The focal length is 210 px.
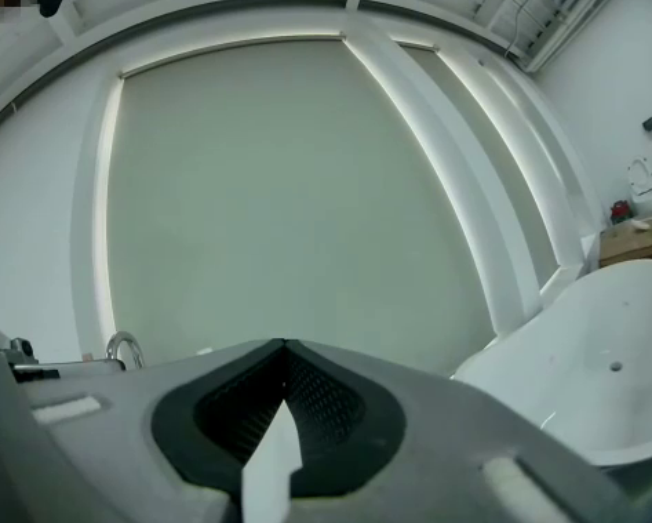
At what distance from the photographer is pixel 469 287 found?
85.5 centimetres

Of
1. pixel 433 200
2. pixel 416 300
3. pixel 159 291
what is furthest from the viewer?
pixel 433 200

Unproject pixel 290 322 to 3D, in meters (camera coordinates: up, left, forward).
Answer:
(-0.200, 0.114, 0.670)

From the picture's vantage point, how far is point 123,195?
59.6 cm

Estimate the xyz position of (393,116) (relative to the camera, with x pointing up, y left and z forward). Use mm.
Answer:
(746, -380, 947)

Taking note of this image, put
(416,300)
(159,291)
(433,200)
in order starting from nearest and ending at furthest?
(159,291)
(416,300)
(433,200)

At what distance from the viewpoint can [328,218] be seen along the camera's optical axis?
2.505 feet

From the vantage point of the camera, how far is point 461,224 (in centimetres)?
90.2

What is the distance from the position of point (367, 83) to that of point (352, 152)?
57.5 cm

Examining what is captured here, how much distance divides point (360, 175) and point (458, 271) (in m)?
0.582

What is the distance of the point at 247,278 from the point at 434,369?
30.85 inches

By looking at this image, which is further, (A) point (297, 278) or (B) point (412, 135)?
(B) point (412, 135)

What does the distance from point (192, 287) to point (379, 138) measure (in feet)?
3.339

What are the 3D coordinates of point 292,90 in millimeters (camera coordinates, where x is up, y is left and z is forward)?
(869, 141, 856)

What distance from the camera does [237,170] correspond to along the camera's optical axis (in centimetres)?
72.1

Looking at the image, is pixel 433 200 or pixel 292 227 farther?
pixel 433 200

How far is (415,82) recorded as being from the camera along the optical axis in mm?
837

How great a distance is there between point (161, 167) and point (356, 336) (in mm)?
1012

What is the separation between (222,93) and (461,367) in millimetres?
1468

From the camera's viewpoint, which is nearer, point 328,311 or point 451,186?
point 328,311

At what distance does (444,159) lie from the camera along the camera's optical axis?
0.870m

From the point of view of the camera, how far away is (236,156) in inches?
28.70

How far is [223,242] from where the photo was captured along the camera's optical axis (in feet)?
2.180
